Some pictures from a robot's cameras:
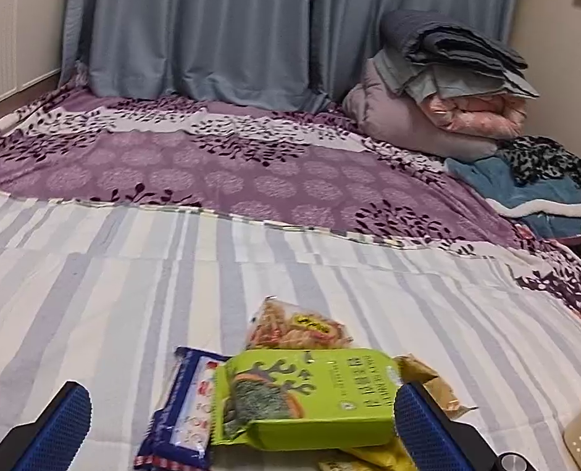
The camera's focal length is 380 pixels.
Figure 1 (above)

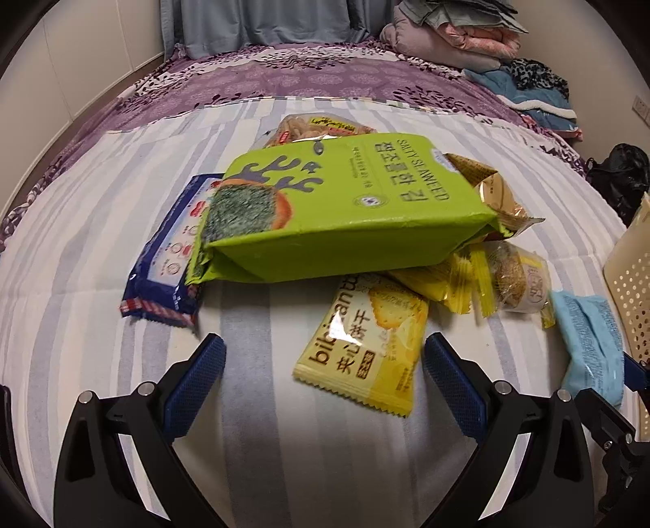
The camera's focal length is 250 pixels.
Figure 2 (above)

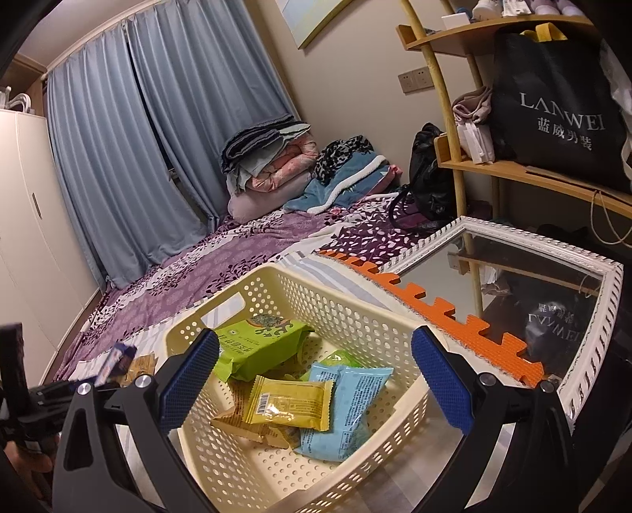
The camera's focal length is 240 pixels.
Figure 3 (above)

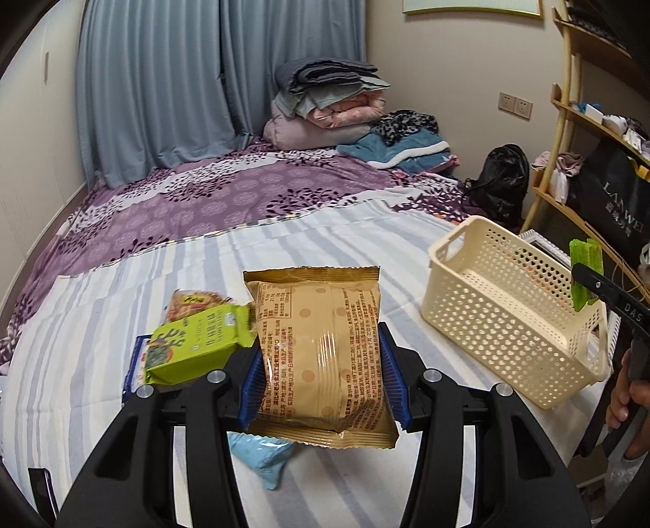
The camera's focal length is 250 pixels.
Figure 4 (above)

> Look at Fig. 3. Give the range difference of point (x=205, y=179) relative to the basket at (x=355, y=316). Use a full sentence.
How much farther point (x=205, y=179) is than the basket at (x=355, y=316) from the camera: 1267 mm.
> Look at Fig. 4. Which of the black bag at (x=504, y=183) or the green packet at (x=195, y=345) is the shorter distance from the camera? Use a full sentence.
Between the black bag at (x=504, y=183) and the green packet at (x=195, y=345), the lens is nearest to the green packet.
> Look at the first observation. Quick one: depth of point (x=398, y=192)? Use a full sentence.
The camera is separated from point (x=398, y=192) by 1005 mm.
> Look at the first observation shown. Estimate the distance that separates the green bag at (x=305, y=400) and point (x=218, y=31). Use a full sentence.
The real-world distance between the green bag at (x=305, y=400) and point (x=218, y=31) is approximately 1374 mm.
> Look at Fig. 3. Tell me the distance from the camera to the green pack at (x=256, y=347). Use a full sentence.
Relative to the camera, the green pack at (x=256, y=347) sits at a depth of 238 mm.
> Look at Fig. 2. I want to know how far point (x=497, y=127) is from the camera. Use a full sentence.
Seen from the camera, point (x=497, y=127) lies at a depth of 475 mm.
